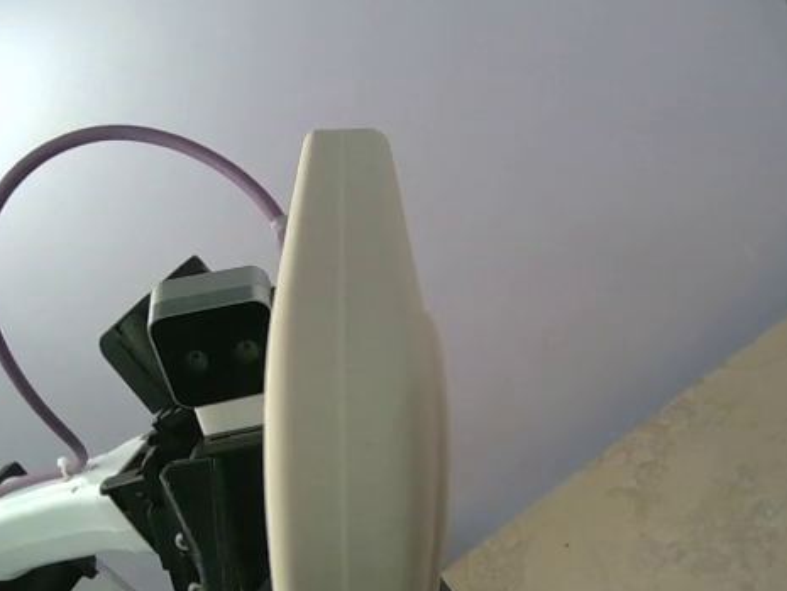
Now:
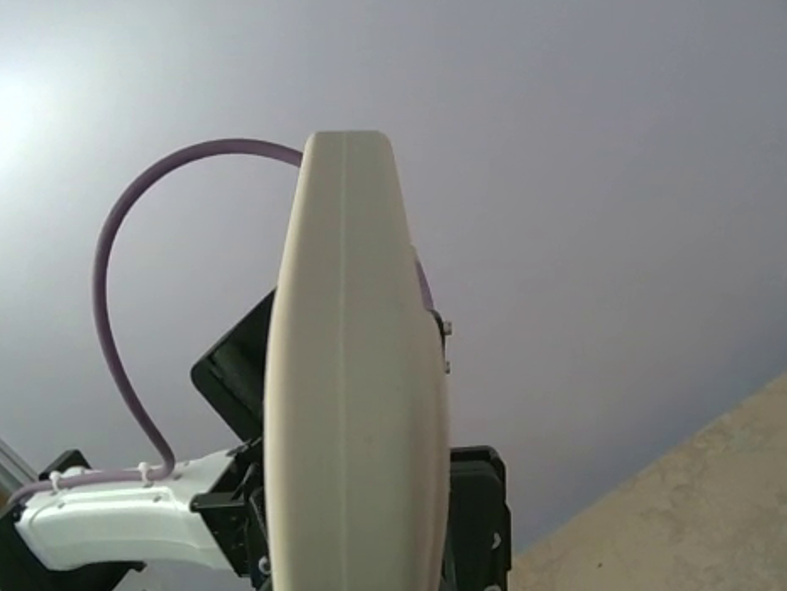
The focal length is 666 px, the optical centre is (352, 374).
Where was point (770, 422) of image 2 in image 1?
[732, 397]
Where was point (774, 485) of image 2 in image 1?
[735, 459]
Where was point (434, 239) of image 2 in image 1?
hidden
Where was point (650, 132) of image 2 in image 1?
[606, 109]
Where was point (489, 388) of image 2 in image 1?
[455, 372]
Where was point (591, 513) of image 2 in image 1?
[559, 494]
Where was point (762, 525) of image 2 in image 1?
[723, 500]
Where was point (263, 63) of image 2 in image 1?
[211, 47]
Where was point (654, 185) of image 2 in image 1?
[612, 162]
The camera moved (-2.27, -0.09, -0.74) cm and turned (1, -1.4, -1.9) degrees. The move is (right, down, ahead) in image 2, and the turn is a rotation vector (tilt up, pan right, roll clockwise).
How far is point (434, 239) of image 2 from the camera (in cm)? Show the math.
Same point in image 1: hidden, so can't triangulate
Estimated depth: about 72.4 cm
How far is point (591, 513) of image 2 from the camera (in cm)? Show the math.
Same point in image 1: (559, 494)
Lens distortion: small
Without the rotation = (559, 494) rotated by (-1, 1.4, 1.9) degrees = (573, 514)
Shift in x = 573 - 591 = -18 px
Pixels from centre = 573 - 352 = 221 px
Depth = (focal length * move right - pixels from centre * move ahead) / shift = (666 * (-2.27) - 221 * (-0.74)) / (-18) = (-1511.82 - (-163.54)) / (-18) = -1348.28 / (-18) = 74.9 cm
